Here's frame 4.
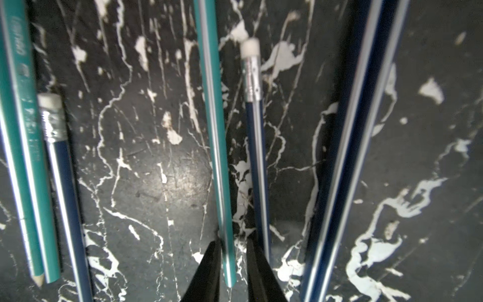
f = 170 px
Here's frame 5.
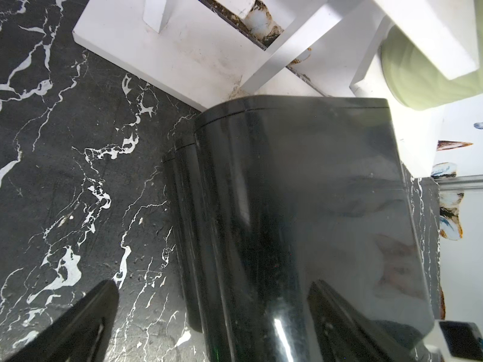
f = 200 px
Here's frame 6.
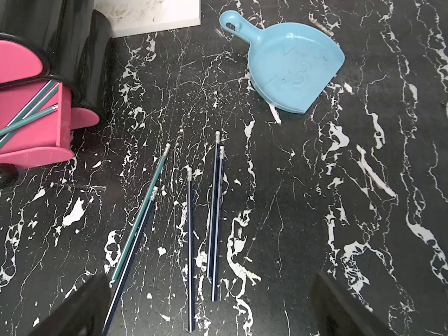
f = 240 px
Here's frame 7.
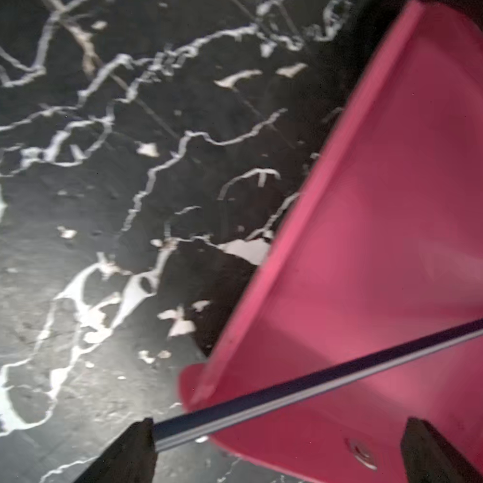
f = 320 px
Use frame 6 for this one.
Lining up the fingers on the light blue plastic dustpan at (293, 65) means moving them 13cm right and 3cm up.
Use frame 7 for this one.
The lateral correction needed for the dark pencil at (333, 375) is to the right.
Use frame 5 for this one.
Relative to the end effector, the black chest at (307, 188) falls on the right.
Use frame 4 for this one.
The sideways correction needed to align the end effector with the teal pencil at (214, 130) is 1cm left.
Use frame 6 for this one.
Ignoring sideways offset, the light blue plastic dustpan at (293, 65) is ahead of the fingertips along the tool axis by 34cm.
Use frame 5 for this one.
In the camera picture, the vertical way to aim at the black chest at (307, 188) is up.
